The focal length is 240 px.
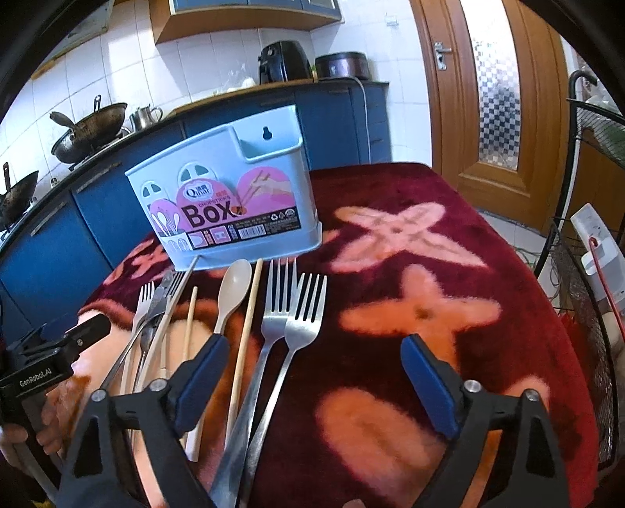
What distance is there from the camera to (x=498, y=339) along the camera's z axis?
113 mm

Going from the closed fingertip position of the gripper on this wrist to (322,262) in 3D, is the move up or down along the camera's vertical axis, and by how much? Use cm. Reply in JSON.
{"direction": "up", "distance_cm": 4.4}

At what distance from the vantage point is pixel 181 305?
7.85 inches

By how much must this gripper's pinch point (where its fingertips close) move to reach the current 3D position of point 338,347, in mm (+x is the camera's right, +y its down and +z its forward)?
(14, 10, 12)

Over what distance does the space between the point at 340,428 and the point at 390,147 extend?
1.646 meters

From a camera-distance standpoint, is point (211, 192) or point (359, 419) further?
point (211, 192)

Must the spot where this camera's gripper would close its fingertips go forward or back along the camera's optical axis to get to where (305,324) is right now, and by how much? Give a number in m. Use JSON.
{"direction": "forward", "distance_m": 0.031}

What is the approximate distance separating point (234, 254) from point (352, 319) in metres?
0.148

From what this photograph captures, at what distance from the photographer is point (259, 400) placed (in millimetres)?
123

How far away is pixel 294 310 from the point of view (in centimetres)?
16.9

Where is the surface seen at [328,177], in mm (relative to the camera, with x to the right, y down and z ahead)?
(27, -167, 405)

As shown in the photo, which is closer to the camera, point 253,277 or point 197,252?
point 253,277

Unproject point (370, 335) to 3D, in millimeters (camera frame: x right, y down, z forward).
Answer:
(35, 40, 144)

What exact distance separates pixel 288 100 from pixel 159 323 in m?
0.910

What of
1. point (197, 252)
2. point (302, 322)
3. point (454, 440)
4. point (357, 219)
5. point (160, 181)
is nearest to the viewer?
point (454, 440)

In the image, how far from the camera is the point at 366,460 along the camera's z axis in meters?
0.087

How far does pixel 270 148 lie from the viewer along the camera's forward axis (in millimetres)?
228

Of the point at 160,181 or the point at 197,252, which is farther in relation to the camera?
the point at 197,252

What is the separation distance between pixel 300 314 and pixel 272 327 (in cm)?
2.2

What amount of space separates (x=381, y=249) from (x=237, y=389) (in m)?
0.168

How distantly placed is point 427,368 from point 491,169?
149.7 cm

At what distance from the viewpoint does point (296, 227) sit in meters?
0.228

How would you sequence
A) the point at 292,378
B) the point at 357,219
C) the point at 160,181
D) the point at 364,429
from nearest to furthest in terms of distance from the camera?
the point at 364,429 → the point at 292,378 → the point at 160,181 → the point at 357,219

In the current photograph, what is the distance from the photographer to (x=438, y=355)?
0.120 m

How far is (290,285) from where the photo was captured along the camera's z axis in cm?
18.9

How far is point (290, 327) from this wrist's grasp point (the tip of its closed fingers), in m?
0.035

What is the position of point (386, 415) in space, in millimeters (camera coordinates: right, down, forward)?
(37, 74, 103)
